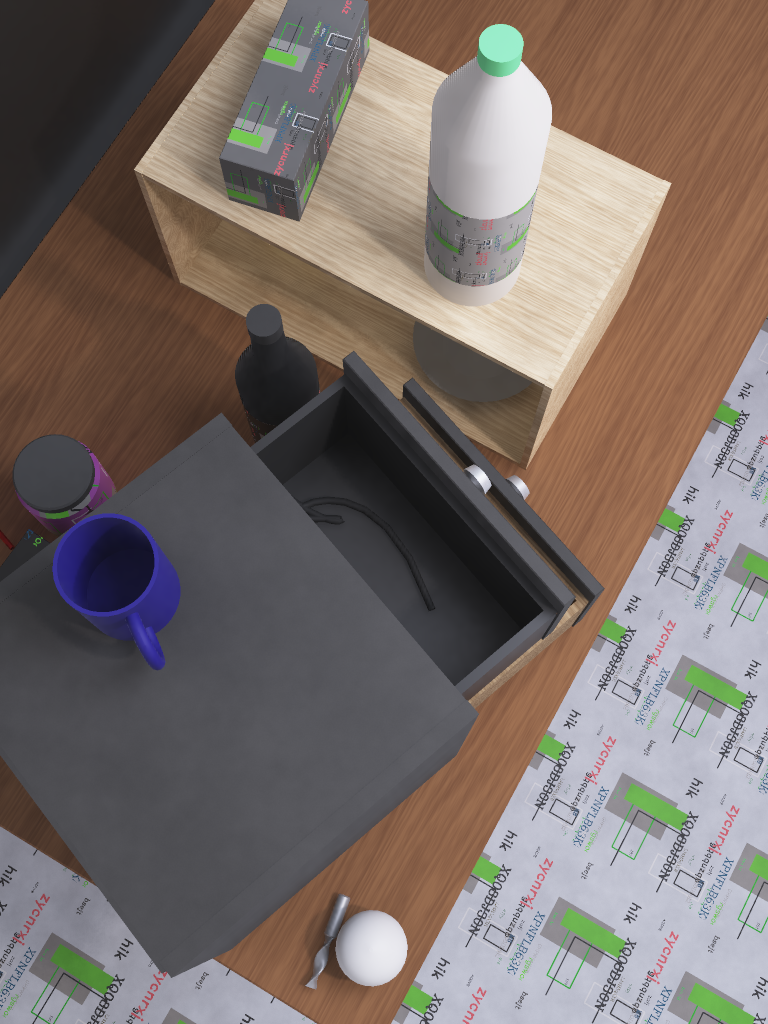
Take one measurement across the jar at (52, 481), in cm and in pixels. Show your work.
Real size ≈ 8.3 cm
Opposite edges: (23, 505), (92, 452)
Size in the image = √((92 − 23)² + (505 − 452)²) = 87 px
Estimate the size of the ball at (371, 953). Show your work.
Real size ≈ 6.5 cm
Opposite edges: (371, 910), (371, 985)
Size in the image = 985 − 910 = 75 px
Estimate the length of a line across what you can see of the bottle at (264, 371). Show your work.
Real size ≈ 7.2 cm
Opposite edges: (236, 380), (312, 356)
Size in the image = √((312 − 236)² + (380 − 356)²) = 80 px
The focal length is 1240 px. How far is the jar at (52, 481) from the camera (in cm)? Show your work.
Depth = focal length × real size ÷ size in the image = 1240 × 8.3 ÷ 87 = 118.3 cm
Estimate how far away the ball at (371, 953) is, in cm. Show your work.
Depth = focal length × real size ÷ size in the image = 1240 × 6.5 ÷ 75 = 107.5 cm
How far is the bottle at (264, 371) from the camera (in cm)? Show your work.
Depth = focal length × real size ÷ size in the image = 1240 × 7.2 ÷ 80 = 111.6 cm
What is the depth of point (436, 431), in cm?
118.7
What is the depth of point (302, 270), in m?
1.38
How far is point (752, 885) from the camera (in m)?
1.94
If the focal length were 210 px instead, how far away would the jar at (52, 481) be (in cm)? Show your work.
Depth = focal length × real size ÷ size in the image = 210 × 8.3 ÷ 87 = 20.0 cm
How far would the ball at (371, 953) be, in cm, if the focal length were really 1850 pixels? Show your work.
Depth = focal length × real size ÷ size in the image = 1850 × 6.5 ÷ 75 = 160.3 cm
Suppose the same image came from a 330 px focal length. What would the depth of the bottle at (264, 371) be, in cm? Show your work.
Depth = focal length × real size ÷ size in the image = 330 × 7.2 ÷ 80 = 29.7 cm
